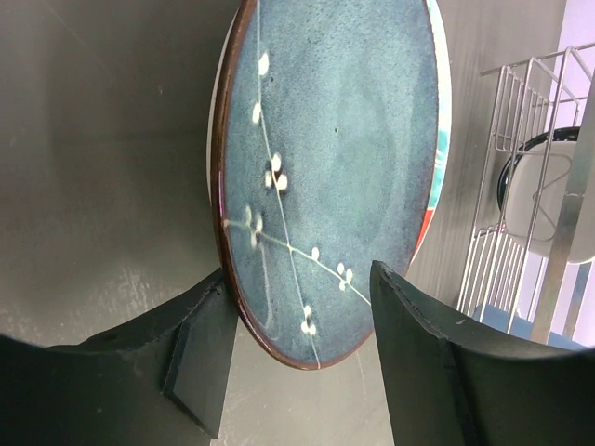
What's the along-axis gap between the gripper tips and the patterned plate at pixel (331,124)?
(a) 3 inches (b) 2 inches (c) 1 inch
(a)

Say whether the arm needs to shift left or right to align with the patterned plate.
(a) left (b) right
(b)

